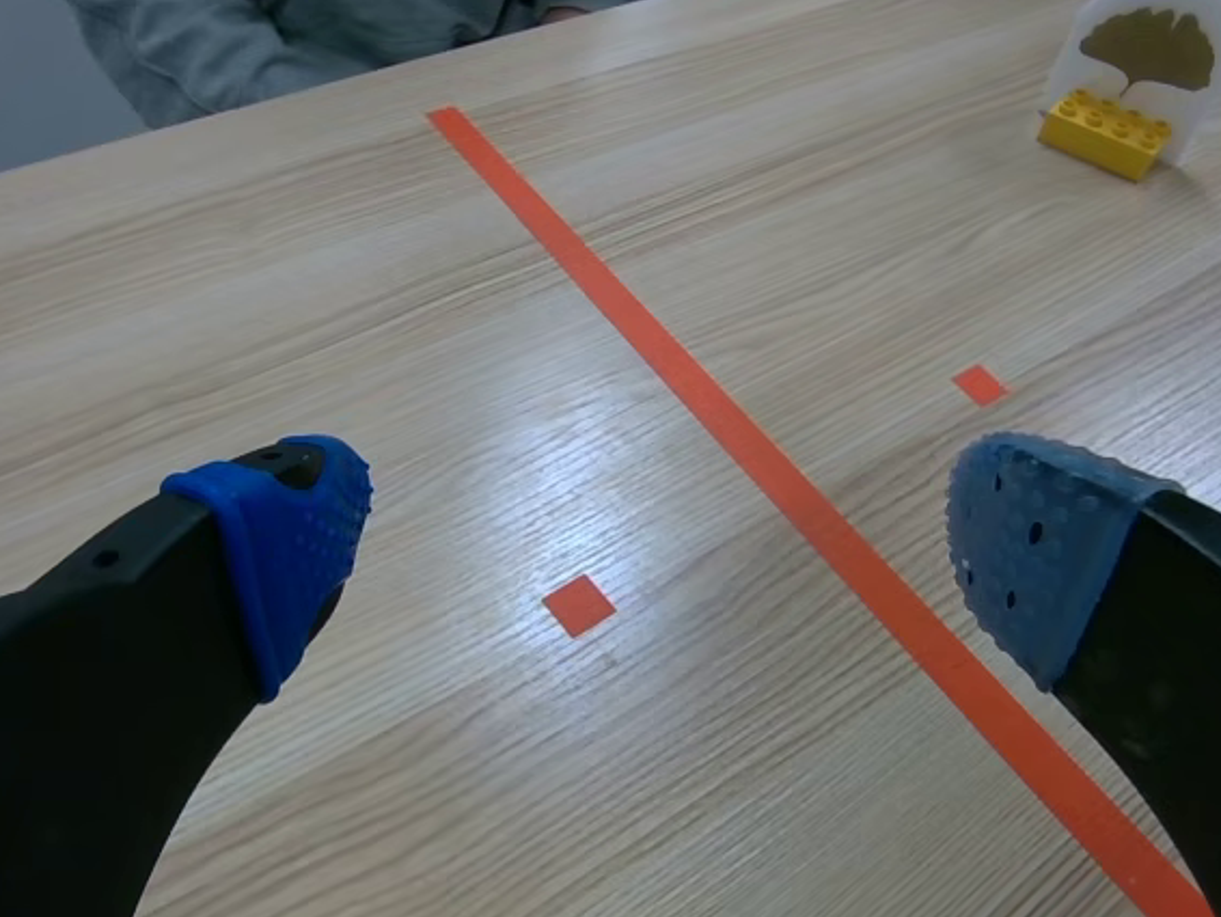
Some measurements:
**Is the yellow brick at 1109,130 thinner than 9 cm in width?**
yes

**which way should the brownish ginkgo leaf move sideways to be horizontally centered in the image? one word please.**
left

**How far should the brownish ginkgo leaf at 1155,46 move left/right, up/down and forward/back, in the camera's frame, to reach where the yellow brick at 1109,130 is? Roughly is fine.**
2 cm to the left / 4 cm down / 2 cm forward

